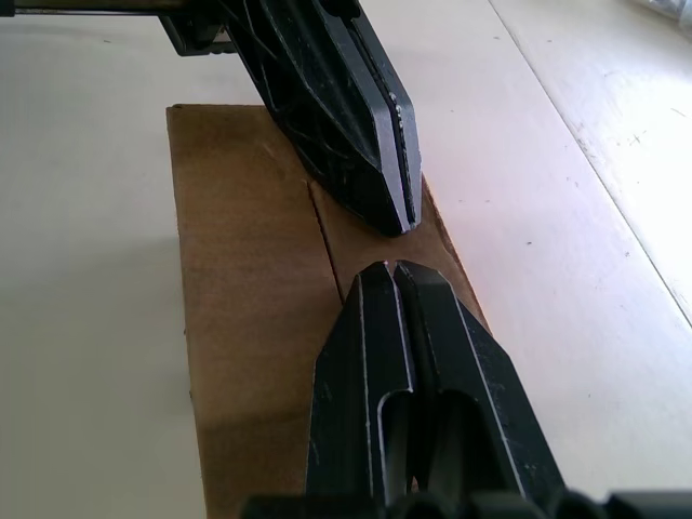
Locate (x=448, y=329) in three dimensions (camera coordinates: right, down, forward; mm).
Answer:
(17, 11, 70)

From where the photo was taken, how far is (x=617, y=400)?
0.165m

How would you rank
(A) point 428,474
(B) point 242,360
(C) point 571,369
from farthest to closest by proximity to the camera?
(C) point 571,369 → (B) point 242,360 → (A) point 428,474

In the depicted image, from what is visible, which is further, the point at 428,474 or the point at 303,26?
the point at 303,26

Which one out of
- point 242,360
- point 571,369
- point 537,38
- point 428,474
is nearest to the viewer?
point 428,474

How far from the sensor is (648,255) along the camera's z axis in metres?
0.211

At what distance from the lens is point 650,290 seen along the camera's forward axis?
0.200m

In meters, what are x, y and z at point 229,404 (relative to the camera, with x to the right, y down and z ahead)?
(-0.023, 0.028, 0.084)

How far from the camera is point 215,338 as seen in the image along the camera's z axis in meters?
0.091

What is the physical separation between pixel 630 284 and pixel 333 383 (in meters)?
0.191

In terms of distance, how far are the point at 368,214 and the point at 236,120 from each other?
0.047 metres

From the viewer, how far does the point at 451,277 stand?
0.371ft

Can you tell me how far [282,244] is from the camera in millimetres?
105

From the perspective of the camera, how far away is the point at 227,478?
3.07 inches

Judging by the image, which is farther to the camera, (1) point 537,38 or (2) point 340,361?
(1) point 537,38

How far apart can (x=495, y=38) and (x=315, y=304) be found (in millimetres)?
254

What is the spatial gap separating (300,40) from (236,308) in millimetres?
61

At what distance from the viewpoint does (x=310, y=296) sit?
101mm

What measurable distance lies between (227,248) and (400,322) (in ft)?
0.157

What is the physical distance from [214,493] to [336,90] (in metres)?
0.085

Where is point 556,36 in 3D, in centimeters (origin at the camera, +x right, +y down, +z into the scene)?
(14.6, -15.6, 29.2)

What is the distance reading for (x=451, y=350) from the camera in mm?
66
